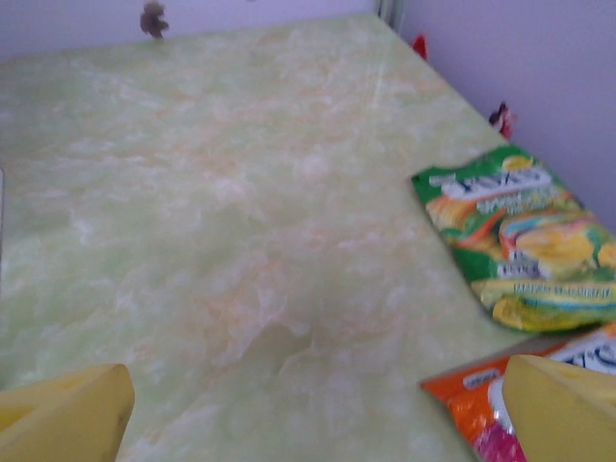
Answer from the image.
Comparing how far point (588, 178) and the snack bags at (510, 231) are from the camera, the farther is point (588, 178).
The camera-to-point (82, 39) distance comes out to 43 centimeters.
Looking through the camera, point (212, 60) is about 44 centimeters away.
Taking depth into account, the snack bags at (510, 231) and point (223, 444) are 24 centimeters apart.
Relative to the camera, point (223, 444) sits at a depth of 20 centimeters.
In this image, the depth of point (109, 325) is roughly 24 centimeters.
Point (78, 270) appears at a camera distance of 26 centimeters.
